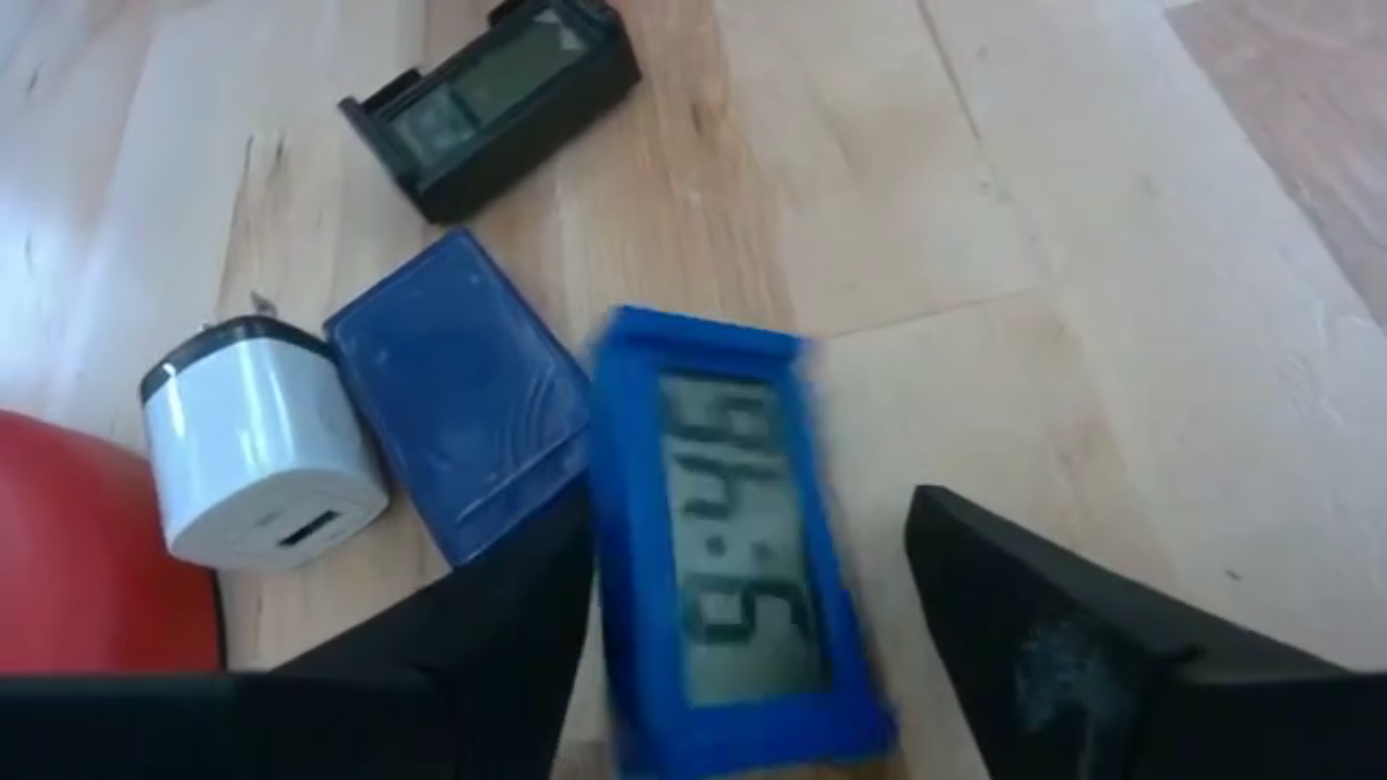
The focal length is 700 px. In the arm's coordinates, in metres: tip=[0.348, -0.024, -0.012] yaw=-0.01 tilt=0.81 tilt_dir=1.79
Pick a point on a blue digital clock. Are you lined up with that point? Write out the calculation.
Blue digital clock: at (727, 542)
Where the gripper would land if it went straight down: (762, 518)
Offset right in the image: about -0.003 m
Offset up in the image: about -0.007 m
Image right, in the arm's axes = (cos(yaw), sin(yaw)) = (cos(-0.01), sin(-0.01)) = (1.000, -0.010)
Image up, in the arm's axes = (-sin(yaw), cos(yaw)) = (0.010, 1.000)
Move = offset right * image right + offset up * image up = -0.003 * (1.000, -0.010) + (-0.007) * (0.010, 1.000) = (-0.003, -0.007) m
Target = tip + move = (0.348, -0.024) + (-0.003, -0.007) = (0.345, -0.031) m
Distance to move = sqrt((-0.003)^2 + (-0.007)^2) = 0.008 m
Lined up (within 0.02 m)? 0.008 < 0.02, so yes
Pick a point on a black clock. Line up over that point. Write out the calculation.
Black clock: at (488, 98)
Where the gripper would land if it went straight down: (762, 518)
Offset right in the image: about -0.056 m
Offset up in the image: about 0.095 m
Image right, in the arm's axes = (cos(yaw), sin(yaw)) = (cos(-0.01), sin(-0.01)) = (1.000, -0.010)
Image up, in the arm's axes = (-sin(yaw), cos(yaw)) = (0.010, 1.000)
Move = offset right * image right + offset up * image up = -0.056 * (1.000, -0.010) + 0.095 * (0.010, 1.000) = (-0.055, 0.096) m
Target = tip + move = (0.348, -0.024) + (-0.055, 0.096) = (0.293, 0.072) m
Distance to move = sqrt((-0.055)^2 + 0.096^2) = 0.111 m
Lined up to begin with (within 0.02 m)? 0.111 >= 0.02, so no
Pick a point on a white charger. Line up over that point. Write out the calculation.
White charger: at (261, 445)
Where the gripper would land if it went straight down: (762, 518)
Offset right in the image: about -0.076 m
Offset up in the image: about 0.010 m
Image right, in the arm's axes = (cos(yaw), sin(yaw)) = (cos(-0.01), sin(-0.01)) = (1.000, -0.010)
Image up, in the arm's axes = (-sin(yaw), cos(yaw)) = (0.010, 1.000)
Move = offset right * image right + offset up * image up = -0.076 * (1.000, -0.010) + 0.010 * (0.010, 1.000) = (-0.076, 0.011) m
Target = tip + move = (0.348, -0.024) + (-0.076, 0.011) = (0.272, -0.013) m
Distance to move = sqrt((-0.076)^2 + 0.011^2) = 0.077 m
Lined up to begin with (within 0.02 m)? 0.077 >= 0.02, so no
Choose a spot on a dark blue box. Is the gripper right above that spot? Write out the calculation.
Dark blue box: at (467, 391)
Where the gripper would land if it went straight down: (762, 518)
Offset right in the image: about -0.049 m
Offset up in the image: about 0.023 m
Image right, in the arm's axes = (cos(yaw), sin(yaw)) = (cos(-0.01), sin(-0.01)) = (1.000, -0.010)
Image up, in the arm's axes = (-sin(yaw), cos(yaw)) = (0.010, 1.000)
Move = offset right * image right + offset up * image up = -0.049 * (1.000, -0.010) + 0.023 * (0.010, 1.000) = (-0.049, 0.023) m
Target = tip + move = (0.348, -0.024) + (-0.049, 0.023) = (0.299, -0.001) m
Distance to move = sqrt((-0.049)^2 + 0.023^2) = 0.054 m
Lined up (within 0.02 m)? 0.054 >= 0.02, so no
